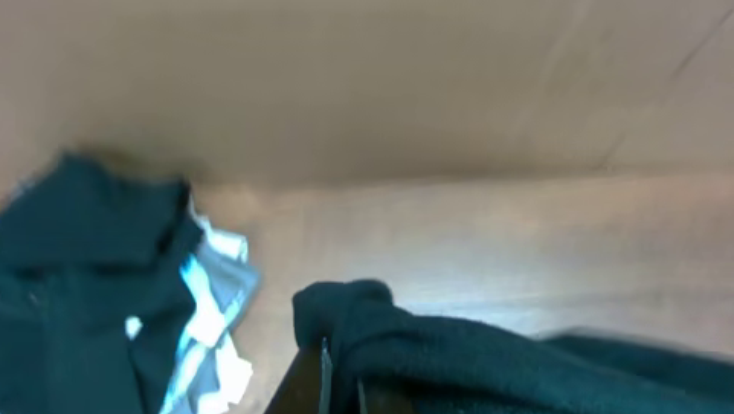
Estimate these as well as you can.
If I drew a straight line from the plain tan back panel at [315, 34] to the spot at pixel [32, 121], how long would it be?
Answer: 30.0 centimetres
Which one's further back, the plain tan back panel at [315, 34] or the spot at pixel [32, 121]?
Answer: The spot at pixel [32, 121]
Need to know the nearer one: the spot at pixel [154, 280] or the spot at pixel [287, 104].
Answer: The spot at pixel [154, 280]
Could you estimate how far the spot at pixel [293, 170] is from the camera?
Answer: 59.1 centimetres
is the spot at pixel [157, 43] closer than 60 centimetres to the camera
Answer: Yes
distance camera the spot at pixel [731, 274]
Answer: 58.7 centimetres
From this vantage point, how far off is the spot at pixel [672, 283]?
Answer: 58.0 centimetres
